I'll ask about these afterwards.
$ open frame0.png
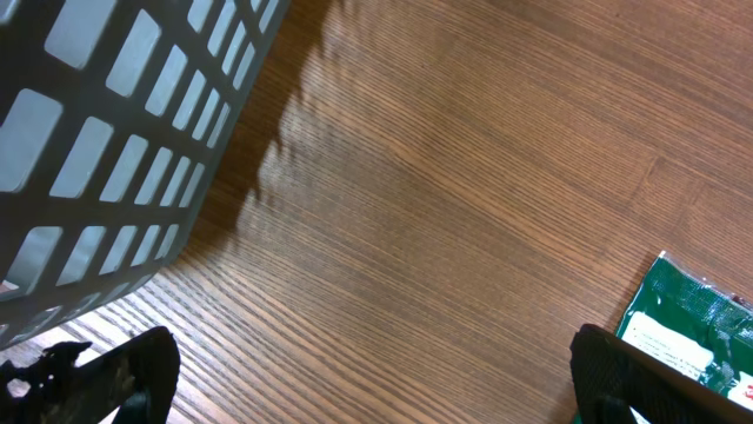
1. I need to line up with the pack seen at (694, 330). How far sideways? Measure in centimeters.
right: 22 cm
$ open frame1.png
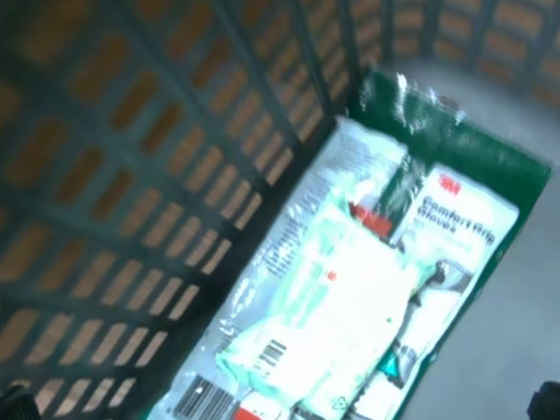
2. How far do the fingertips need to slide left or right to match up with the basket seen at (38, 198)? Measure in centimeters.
left: 9 cm
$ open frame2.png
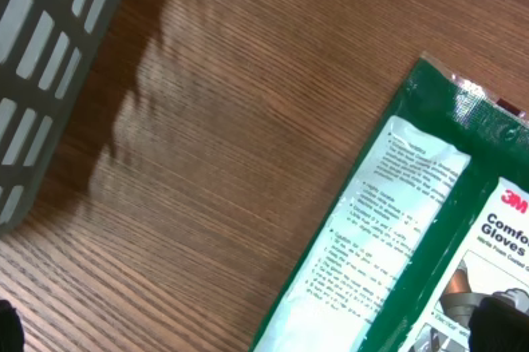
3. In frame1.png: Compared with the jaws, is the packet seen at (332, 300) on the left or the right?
right
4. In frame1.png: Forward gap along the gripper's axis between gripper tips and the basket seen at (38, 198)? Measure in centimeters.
9 cm
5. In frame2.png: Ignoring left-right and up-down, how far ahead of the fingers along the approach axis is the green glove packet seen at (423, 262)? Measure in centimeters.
13 cm
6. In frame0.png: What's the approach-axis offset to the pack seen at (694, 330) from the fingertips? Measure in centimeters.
13 cm
